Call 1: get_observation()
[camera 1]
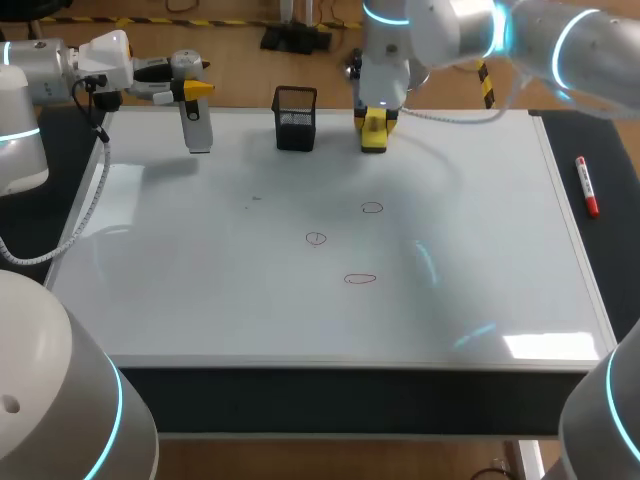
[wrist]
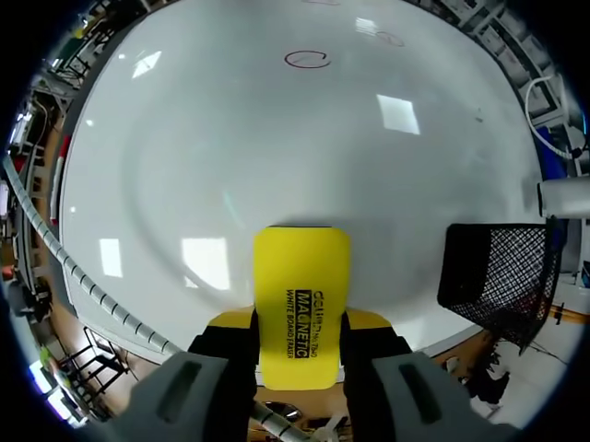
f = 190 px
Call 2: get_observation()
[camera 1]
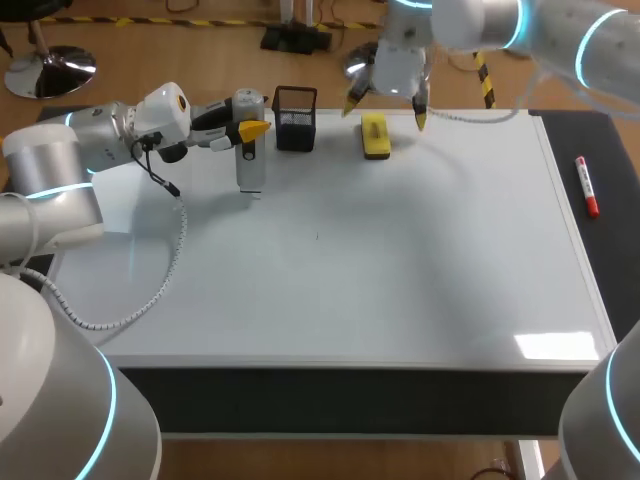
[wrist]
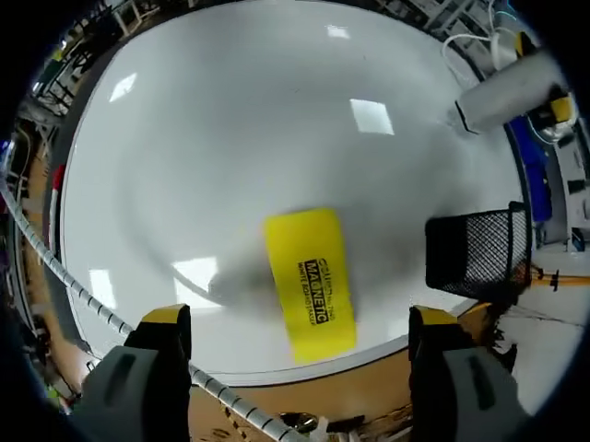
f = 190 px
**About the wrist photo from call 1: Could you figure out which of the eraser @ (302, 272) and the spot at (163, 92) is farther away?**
The spot at (163, 92).

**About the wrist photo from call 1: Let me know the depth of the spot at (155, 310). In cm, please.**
11.6cm.

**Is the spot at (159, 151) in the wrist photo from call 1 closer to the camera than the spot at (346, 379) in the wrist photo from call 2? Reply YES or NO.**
YES.

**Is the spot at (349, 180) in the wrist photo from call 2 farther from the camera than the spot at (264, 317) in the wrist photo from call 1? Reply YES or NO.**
YES.

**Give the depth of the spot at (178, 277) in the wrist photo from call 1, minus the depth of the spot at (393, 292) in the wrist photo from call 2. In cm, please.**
-4.0cm.

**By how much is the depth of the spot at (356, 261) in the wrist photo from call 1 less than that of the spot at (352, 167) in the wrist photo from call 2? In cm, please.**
3.5cm.

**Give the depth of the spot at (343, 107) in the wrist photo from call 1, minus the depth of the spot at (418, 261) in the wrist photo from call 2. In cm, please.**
-3.9cm.

